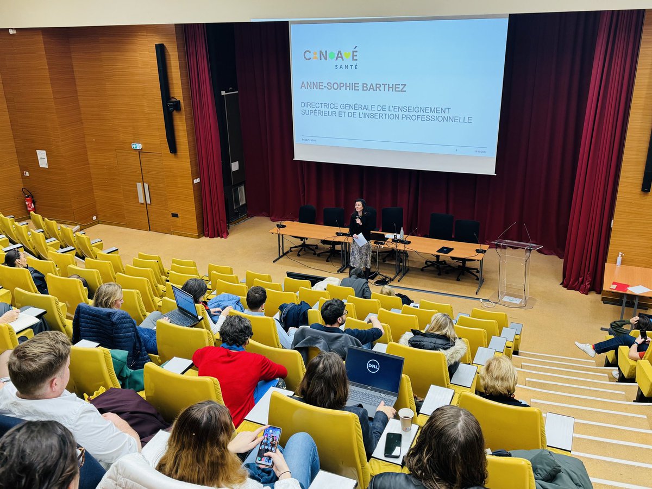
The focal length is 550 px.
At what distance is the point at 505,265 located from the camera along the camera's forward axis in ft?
28.7

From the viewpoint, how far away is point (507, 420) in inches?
131

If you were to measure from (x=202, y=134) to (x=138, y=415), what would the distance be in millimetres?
8778

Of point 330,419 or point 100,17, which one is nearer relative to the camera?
point 330,419

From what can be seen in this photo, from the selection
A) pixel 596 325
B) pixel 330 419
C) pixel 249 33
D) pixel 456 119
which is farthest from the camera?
pixel 249 33

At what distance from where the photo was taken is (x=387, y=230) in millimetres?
10586

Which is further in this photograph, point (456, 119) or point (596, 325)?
point (456, 119)

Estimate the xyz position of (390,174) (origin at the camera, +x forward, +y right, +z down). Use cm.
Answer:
(1124, 133, -144)

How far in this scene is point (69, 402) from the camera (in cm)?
278

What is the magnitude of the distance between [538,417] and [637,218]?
6207mm

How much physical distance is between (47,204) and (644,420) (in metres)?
12.3

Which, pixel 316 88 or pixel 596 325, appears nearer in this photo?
pixel 596 325

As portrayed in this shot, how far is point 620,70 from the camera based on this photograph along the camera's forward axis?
8.18 metres

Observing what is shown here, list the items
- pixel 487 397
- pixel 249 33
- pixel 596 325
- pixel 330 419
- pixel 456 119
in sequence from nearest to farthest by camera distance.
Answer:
pixel 330 419 < pixel 487 397 < pixel 596 325 < pixel 456 119 < pixel 249 33

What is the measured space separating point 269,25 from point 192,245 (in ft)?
16.0

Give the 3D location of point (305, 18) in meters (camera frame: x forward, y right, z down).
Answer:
(8.98, -0.33, -3.69)

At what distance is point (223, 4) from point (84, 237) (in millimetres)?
4593

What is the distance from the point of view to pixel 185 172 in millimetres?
11461

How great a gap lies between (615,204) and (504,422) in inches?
248

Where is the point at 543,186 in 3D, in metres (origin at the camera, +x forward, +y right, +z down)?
(10.12, 3.99, -1.06)

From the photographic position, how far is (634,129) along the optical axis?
7930 mm

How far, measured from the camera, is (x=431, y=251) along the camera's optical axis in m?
9.19

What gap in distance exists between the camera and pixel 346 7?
8.70 m
